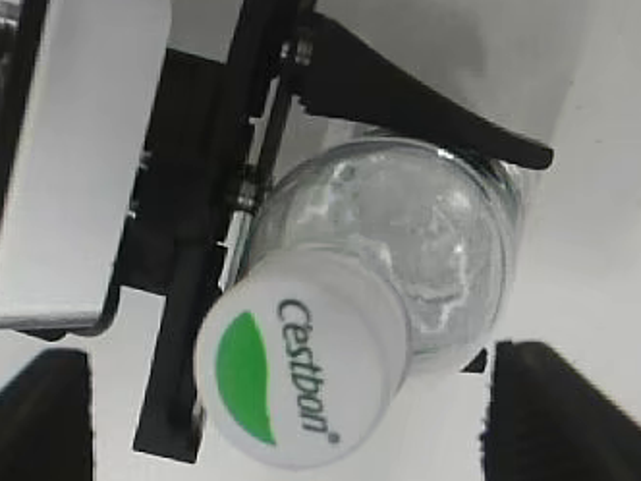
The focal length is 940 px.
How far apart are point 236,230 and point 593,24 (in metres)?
0.129

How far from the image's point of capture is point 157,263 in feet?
0.776

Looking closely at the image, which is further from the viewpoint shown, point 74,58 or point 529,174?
point 529,174

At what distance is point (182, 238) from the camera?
0.227 metres

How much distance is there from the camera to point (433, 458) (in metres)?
0.335

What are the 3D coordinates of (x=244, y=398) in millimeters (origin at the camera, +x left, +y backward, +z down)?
(12, -147, 24)

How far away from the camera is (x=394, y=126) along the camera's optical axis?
0.238 metres

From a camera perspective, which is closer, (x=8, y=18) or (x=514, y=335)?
(x=8, y=18)

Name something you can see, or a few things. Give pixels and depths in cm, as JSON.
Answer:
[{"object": "cestbon bottle", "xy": [423, 242], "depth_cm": 20.0}, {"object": "cap", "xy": [294, 360], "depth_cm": 14.3}]

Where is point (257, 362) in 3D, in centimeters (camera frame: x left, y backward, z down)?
(1.0, -14.5, 1.9)

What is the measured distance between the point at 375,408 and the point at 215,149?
10.1 centimetres

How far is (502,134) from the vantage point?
24.7 centimetres

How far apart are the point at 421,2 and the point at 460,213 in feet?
0.373

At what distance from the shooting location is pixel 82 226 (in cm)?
17.5

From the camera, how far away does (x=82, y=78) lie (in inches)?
6.60

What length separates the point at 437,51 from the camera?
30.1 centimetres

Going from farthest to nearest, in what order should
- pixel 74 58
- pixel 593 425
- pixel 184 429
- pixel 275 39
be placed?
pixel 184 429
pixel 275 39
pixel 74 58
pixel 593 425

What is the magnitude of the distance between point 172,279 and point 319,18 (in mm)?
76
